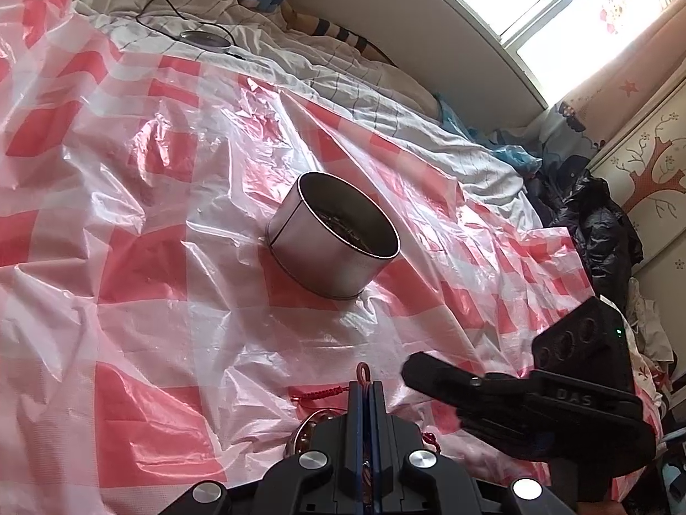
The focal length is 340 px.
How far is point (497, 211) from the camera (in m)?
0.858
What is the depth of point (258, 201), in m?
0.262
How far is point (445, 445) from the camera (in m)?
0.224
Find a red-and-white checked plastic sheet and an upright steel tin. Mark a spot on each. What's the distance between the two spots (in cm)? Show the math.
Red-and-white checked plastic sheet: at (84, 233), depth ≈ 14.5 cm
Upright steel tin: at (333, 243), depth ≈ 22.3 cm
Gap in the image plane ≈ 14.1 cm
Depth gap = 22.3 - 14.5 = 7.8 cm
Straight-line distance = √(gap in the image plane² + depth gap²) = √(14.1² + 7.8²) = 16.1 cm
